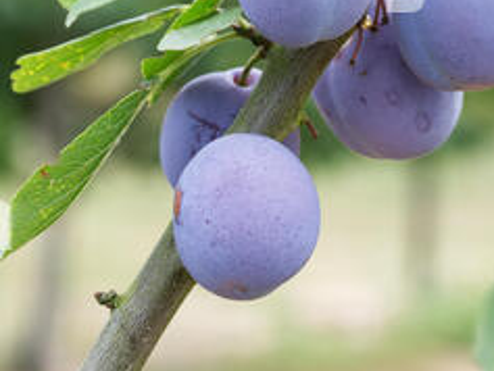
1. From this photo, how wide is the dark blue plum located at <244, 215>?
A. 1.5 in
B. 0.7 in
A. 1.5 in
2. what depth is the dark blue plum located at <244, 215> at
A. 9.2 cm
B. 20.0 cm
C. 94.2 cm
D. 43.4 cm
D. 43.4 cm
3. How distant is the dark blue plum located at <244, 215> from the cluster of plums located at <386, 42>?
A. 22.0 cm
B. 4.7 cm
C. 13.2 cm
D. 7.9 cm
D. 7.9 cm
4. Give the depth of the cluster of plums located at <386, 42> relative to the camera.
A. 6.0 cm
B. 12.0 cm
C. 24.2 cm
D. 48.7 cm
D. 48.7 cm
